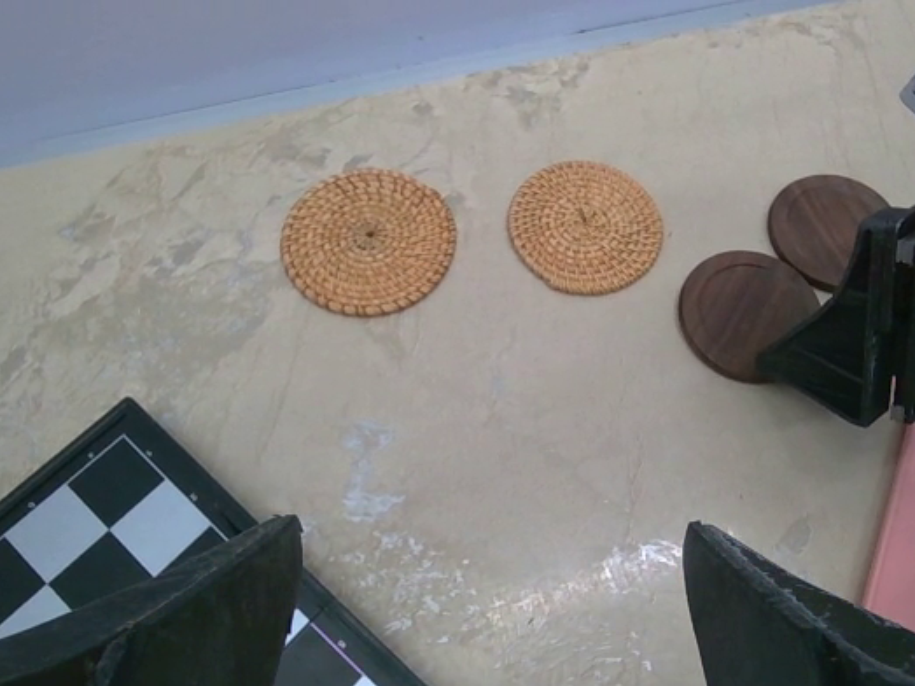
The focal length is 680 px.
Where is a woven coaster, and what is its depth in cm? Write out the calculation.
Position in the image: (368, 240)
Endpoints: (282, 243), (455, 243)
Size in pixels = 455 - 282 = 173 px
Actual size ~ 10.6 cm
Depth = focal length * actual size / size in pixels = 680 * 10.6 / 173 = 41.7 cm
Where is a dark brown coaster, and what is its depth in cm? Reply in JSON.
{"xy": [746, 298], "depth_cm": 41.9}
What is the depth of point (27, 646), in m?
0.079
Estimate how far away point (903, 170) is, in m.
0.470
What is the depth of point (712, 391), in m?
0.403
